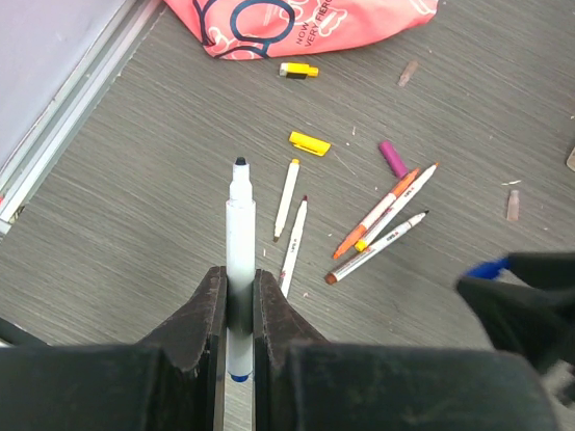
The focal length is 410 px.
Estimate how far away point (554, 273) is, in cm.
26.7
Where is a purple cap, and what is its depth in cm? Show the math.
Location: (386, 146)
Edge pixels: (382, 141), (404, 176)
Apparent size = √((404 − 382)² + (176 − 141)²) = 41 px
True size ≈ 4.3 cm
Depth = focal length × true size / apparent size = 410 × 4.3 / 41 = 43.0 cm
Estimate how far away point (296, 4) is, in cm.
39.7
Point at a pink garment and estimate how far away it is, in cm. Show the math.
Location: (243, 19)
Edge pixels: (182, 20), (428, 20)
Apparent size = 428 − 182 = 246 px
True size ≈ 25.3 cm
Depth = focal length × true size / apparent size = 410 × 25.3 / 246 = 42.2 cm
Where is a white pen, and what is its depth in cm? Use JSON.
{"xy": [351, 265], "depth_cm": 39.9}
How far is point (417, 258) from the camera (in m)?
0.416
